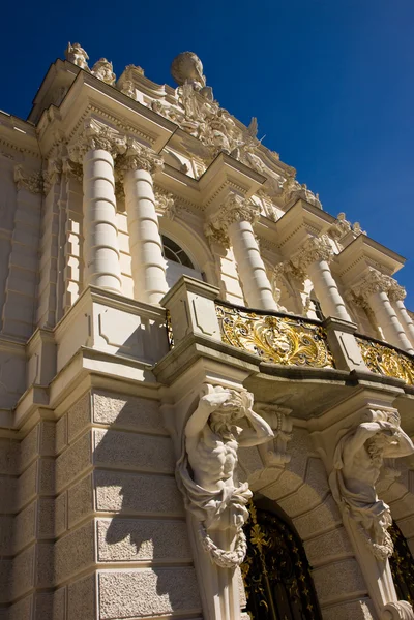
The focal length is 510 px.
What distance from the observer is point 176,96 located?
1956cm

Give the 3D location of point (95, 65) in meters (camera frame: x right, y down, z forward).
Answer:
(-3.24, -7.12, 14.77)

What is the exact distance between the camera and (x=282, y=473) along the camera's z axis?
9008mm

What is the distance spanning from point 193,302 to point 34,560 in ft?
13.7

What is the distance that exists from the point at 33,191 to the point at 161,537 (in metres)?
8.97

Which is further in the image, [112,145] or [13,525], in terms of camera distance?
[112,145]

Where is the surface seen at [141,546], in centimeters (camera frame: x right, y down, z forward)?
(-78, 281, 604)

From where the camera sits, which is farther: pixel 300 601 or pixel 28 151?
pixel 28 151

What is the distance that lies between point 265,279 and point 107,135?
5.26m

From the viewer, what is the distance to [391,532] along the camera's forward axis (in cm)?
1105

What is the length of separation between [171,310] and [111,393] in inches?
75.1

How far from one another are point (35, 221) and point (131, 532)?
798 centimetres

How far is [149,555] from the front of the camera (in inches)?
238

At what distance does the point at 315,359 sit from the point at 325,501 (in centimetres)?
255

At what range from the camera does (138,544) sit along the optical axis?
604 centimetres

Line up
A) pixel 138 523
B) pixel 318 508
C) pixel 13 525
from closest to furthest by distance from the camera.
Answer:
pixel 138 523 → pixel 13 525 → pixel 318 508

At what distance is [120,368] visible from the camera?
7332 mm

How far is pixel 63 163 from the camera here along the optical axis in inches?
479

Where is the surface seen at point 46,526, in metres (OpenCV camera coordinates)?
(-2.12, 2.85, 6.67)

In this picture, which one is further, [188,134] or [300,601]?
[188,134]

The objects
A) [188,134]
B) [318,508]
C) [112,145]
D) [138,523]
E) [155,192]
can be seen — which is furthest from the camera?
[188,134]

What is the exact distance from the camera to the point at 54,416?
25.2ft

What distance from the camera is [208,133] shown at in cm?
1861
